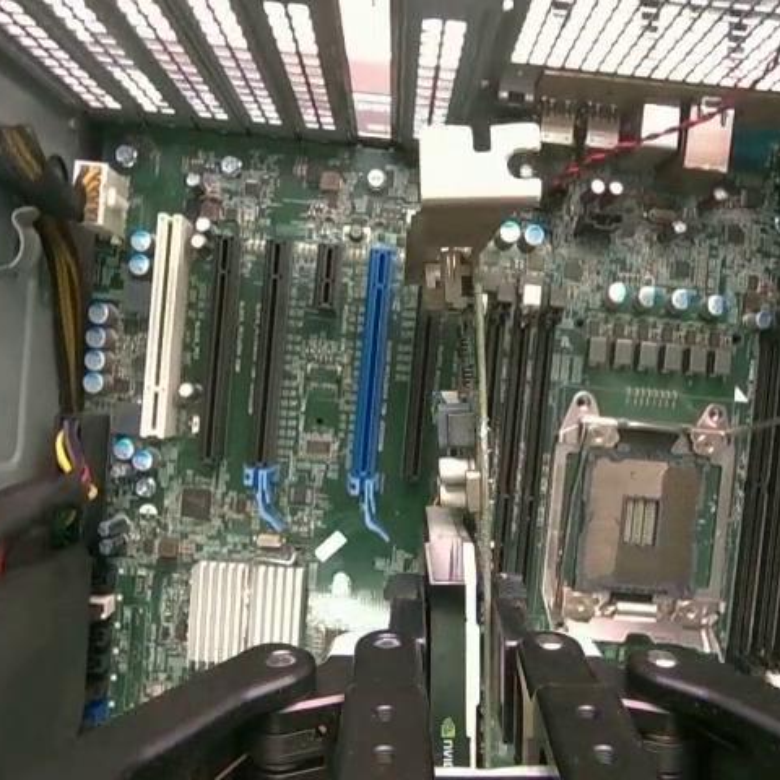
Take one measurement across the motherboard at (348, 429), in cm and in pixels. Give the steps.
Real size ~ 26.7 cm
Opposite edges: (111, 420), (770, 447)
Size in the image = sqrt((770 - 111)**2 + (447 - 420)**2) = 660 px
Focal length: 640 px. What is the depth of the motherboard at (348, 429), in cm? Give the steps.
Depth = focal length * real size / size in the image = 640 * 26.7 / 660 = 25.9 cm
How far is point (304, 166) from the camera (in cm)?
25.7
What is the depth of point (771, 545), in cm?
26.3
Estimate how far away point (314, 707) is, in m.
0.096
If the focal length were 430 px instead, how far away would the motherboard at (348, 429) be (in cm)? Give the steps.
Depth = focal length * real size / size in the image = 430 * 26.7 / 660 = 17.4 cm
